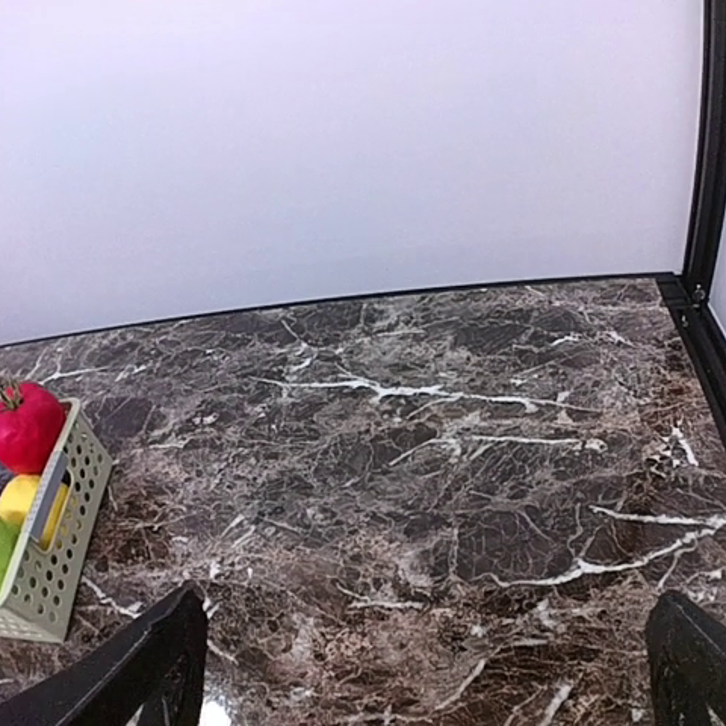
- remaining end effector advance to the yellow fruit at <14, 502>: 17.7 cm
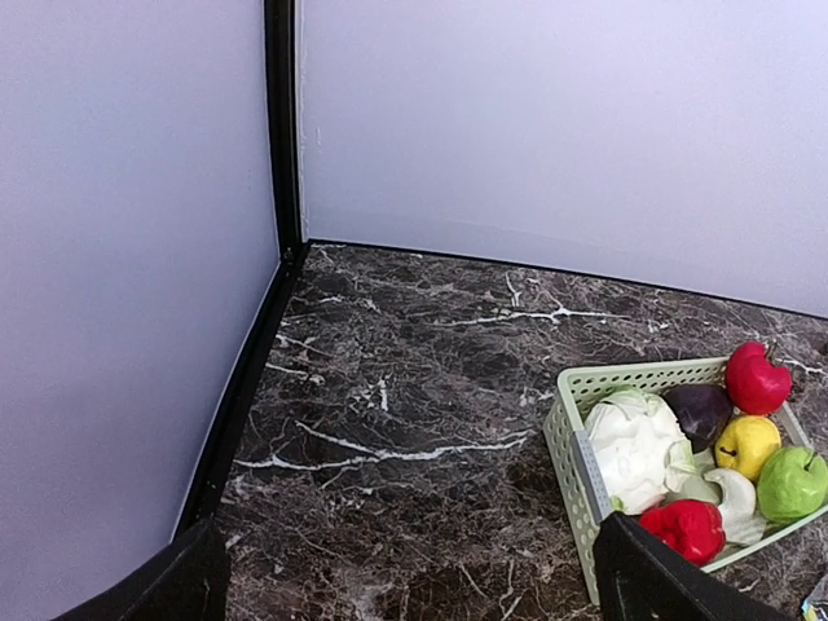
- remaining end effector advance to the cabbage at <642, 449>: 19.3 cm
